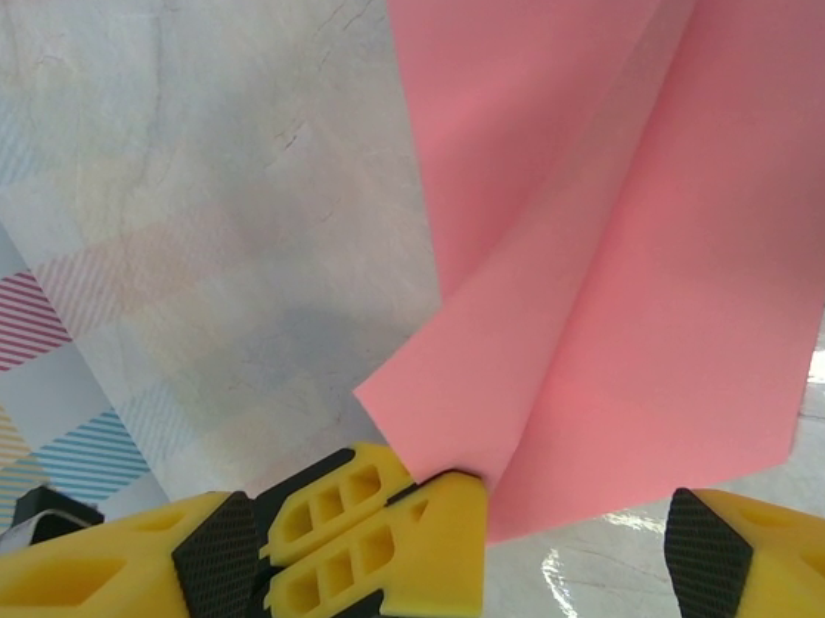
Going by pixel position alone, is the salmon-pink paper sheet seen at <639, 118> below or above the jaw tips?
Above.
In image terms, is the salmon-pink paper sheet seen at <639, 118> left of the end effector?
No.
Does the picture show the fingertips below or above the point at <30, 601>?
Above.
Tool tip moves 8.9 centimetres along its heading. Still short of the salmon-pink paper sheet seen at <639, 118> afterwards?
No.
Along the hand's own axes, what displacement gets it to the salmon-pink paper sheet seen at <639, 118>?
Right 3.6 centimetres, up 5.4 centimetres, forward 5.1 centimetres.
